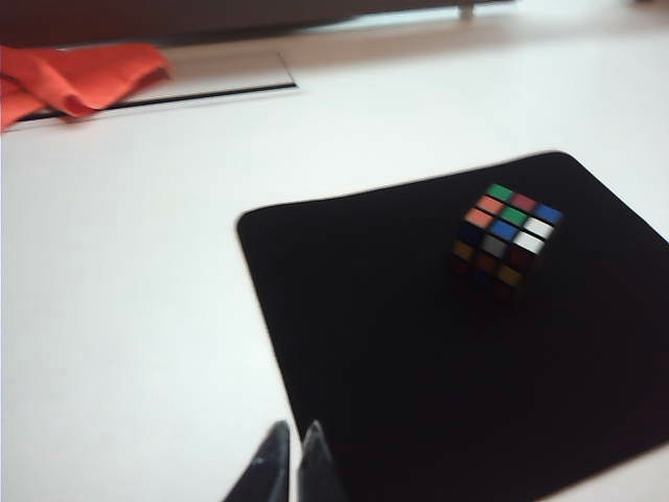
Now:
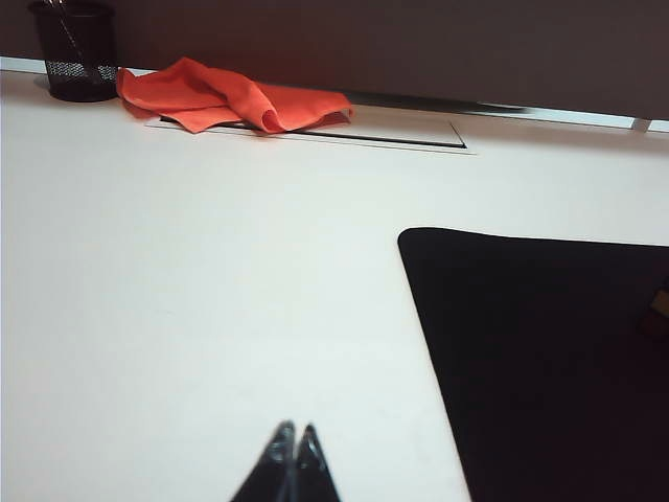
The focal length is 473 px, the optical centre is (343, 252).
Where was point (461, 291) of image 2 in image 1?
[297, 269]
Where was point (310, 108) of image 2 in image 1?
[119, 73]
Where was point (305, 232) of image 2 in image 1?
[139, 241]
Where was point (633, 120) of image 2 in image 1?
[458, 8]
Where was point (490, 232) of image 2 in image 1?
[323, 190]
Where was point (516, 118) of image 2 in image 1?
[347, 31]
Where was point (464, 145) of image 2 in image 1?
[294, 83]
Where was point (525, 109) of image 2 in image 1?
[353, 18]
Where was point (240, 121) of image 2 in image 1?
[43, 108]
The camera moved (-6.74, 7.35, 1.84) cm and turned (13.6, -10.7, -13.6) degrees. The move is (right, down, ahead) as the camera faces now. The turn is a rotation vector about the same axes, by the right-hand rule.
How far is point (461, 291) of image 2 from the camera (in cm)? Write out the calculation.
Same point in image 1: (297, 269)
Lens distortion: small
Without the rotation = (297, 269) rotated by (-13.6, 10.7, 13.6) degrees = (369, 382)
Shift in x = 369 - 461 = -92 px
Pixels from centre = 369 - 343 = 26 px
Depth = (focal length · move right - pixels from centre · move ahead) / shift = (473 · (-6.74) - 26 · 1.84) / (-92) = (-3188.02 - 47.84) / (-92) = -3235.86 / (-92) = 35.2 cm
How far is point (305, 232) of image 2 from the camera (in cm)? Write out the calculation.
Same point in image 1: (139, 241)
Lens distortion: small
Without the rotation = (139, 241) rotated by (-13.6, 10.7, 13.6) degrees = (230, 316)
Shift in y = 316 - 232 = 84 px
Pixels from centre = 316 - 252 = 64 px
Depth = (focal length · move down - pixels from centre · move ahead) / shift = (473 · 7.35 - 64 · 1.84) / 84 = (3476.55 - 117.76) / 84 = 3358.79 / 84 = 40.0 cm
